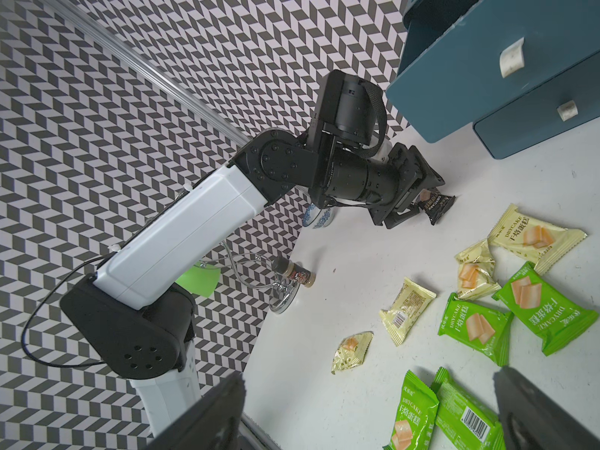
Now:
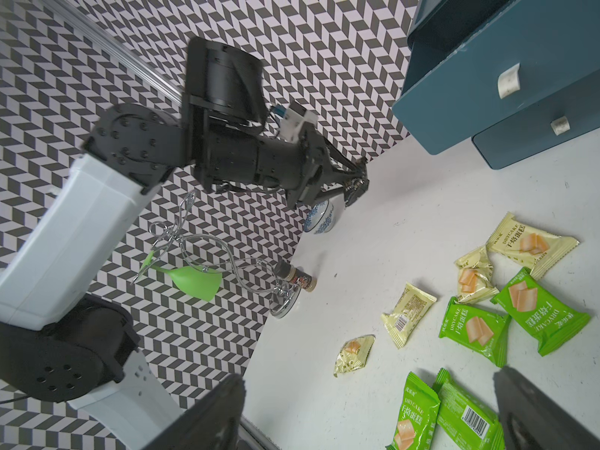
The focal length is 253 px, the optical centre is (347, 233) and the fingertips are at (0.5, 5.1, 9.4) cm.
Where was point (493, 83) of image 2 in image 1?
[494, 61]
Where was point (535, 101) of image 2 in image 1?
[541, 81]
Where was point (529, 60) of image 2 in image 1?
[533, 33]
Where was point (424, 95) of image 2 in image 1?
[420, 75]
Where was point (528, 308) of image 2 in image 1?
[531, 305]
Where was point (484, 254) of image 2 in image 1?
[485, 248]
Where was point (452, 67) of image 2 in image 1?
[450, 44]
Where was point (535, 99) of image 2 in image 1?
[541, 79]
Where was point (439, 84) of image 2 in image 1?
[436, 63]
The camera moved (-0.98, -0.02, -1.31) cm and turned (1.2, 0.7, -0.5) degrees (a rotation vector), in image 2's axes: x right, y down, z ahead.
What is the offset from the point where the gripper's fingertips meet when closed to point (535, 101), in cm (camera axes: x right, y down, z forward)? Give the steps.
Match in image 1: (541, 81)
Lens distortion: small
Without the rotation = (541, 81) rotated by (-1.2, -0.7, 0.5) degrees = (535, 91)
Disparity in y = 91 - 101 = -10 px
Pixels from centre = 91 - 233 = -142 px
Depth = (focal length · move down - pixels from centre · move ahead) / disparity = (253 · (-0.02) - (-142) · (-1.31)) / (-10) = (-5.06 - 186.02) / (-10) = -191.08 / (-10) = 19.1 cm
Right of the camera ≈ 14.2 cm
Down from the camera ≈ -9.4 cm
From the fingertips = (right, down, depth) - fingertips = (14.2, -9.4, 19.1) - (0.5, 5.1, 9.4) = (13.7, -14.5, 9.7) cm
Is that point where the fingertips would close? no
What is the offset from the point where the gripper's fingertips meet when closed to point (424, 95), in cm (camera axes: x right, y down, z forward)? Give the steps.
Match in image 1: (420, 75)
Lens distortion: small, but non-square pixels can throw off triangulation
Depth by eye ≈ 21.7 cm
Right of the camera ≈ 6.6 cm
Down from the camera ≈ -11.1 cm
From the fingertips = (right, down, depth) - fingertips = (6.6, -11.1, 21.7) - (0.5, 5.1, 9.4) = (6.1, -16.2, 12.3) cm
Is that point where the fingertips would close? no
